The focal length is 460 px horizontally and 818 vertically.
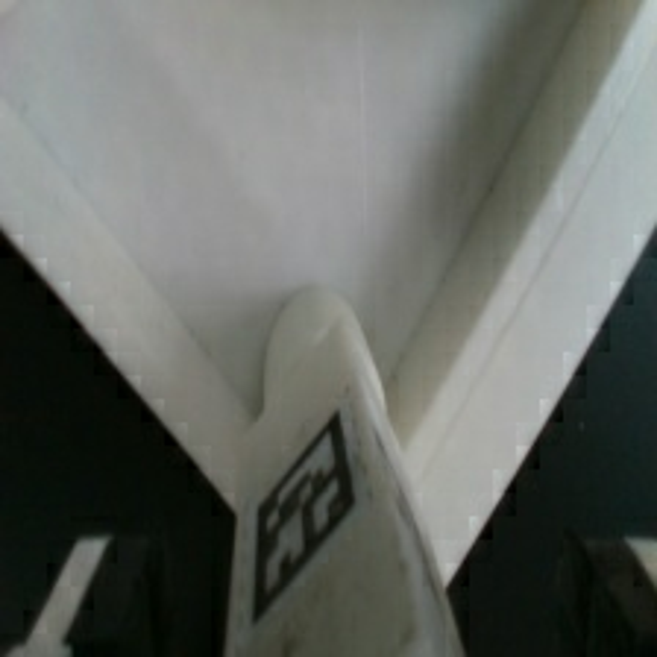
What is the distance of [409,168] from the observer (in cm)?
14.4

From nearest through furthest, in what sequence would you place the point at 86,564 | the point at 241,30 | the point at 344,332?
1. the point at 86,564
2. the point at 344,332
3. the point at 241,30

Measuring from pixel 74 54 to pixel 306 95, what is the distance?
6.3cm

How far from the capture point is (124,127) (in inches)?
5.17

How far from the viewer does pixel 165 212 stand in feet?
0.448

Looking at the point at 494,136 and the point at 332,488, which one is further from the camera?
the point at 494,136

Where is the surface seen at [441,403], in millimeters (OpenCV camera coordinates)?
(30, 13, 129)

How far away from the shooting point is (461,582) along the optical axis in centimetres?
17.3

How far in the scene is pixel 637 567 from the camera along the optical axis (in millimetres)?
74

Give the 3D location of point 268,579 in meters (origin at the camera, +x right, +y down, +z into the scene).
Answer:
(-0.011, 0.025, 0.080)

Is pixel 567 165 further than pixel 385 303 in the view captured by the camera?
No

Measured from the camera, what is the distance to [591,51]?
0.416ft

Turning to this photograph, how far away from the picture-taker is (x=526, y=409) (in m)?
0.132

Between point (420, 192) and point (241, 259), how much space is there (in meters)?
0.057

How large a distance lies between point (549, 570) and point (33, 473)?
18.1 cm

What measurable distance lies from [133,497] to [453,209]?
0.378 ft

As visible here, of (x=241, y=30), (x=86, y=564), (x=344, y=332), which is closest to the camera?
(x=86, y=564)

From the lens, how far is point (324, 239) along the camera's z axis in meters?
0.144

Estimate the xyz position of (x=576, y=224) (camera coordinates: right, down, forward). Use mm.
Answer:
(65, -15, 125)

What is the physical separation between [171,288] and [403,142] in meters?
0.075

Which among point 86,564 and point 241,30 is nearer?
point 86,564

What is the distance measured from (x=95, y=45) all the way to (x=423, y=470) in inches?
4.42

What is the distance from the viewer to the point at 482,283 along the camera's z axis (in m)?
0.130
